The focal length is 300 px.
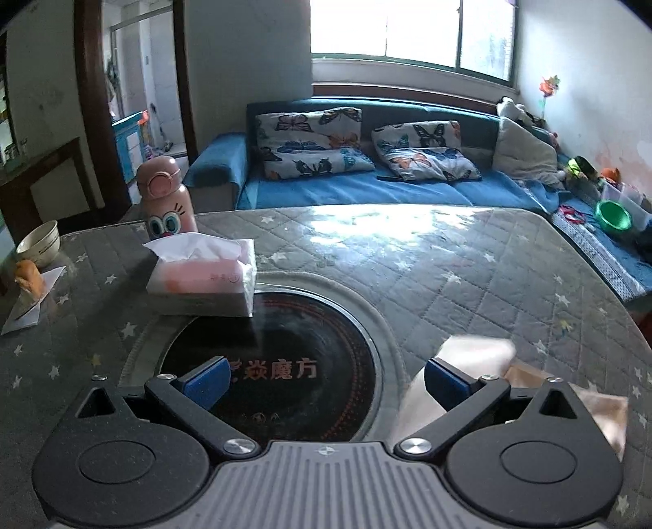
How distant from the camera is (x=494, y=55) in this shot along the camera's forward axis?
197.5 centimetres

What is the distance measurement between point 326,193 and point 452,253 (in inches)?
38.79

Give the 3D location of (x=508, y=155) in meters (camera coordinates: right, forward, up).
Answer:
(1.273, 1.724, 0.915)

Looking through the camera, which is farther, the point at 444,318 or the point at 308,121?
the point at 308,121

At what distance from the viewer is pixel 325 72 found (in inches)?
77.63

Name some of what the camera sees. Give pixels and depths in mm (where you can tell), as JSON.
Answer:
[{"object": "pale cream cloth garment", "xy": [473, 358]}, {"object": "soft white-and-pink tissue pack", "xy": [204, 281], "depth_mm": 308}, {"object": "grey star-quilted table", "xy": [448, 261], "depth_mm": 431}, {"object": "round black glass cooktop", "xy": [281, 374]}]

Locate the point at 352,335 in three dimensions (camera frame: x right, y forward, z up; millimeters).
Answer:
(27, 329, -55)

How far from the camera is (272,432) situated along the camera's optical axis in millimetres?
245

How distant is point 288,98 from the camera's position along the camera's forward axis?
160.3 centimetres

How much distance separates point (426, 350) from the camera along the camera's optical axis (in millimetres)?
309

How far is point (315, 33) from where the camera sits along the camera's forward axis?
1.852 metres

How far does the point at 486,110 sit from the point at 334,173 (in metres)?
1.590

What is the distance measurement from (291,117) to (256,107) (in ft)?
0.799

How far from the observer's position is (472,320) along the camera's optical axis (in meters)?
0.341

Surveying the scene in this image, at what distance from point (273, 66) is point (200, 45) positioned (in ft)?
1.606

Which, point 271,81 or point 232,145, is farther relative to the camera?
point 271,81

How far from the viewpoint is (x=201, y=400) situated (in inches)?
4.24

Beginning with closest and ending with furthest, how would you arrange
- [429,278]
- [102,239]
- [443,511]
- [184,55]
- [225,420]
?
[443,511]
[225,420]
[429,278]
[102,239]
[184,55]
